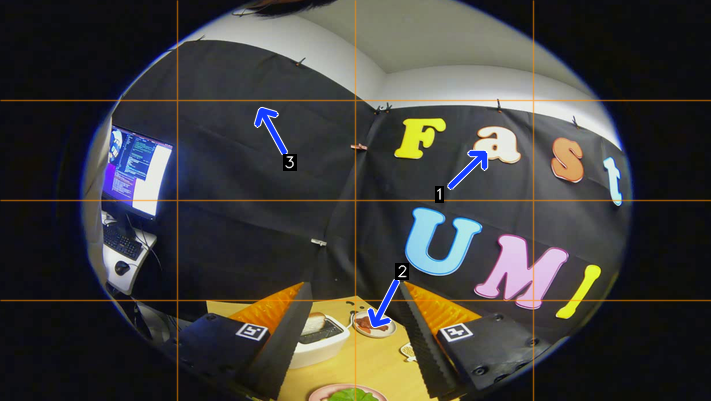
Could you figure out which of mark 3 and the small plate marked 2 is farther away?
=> mark 3
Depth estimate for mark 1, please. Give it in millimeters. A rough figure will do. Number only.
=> 701
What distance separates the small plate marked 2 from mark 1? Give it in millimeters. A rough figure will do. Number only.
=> 984
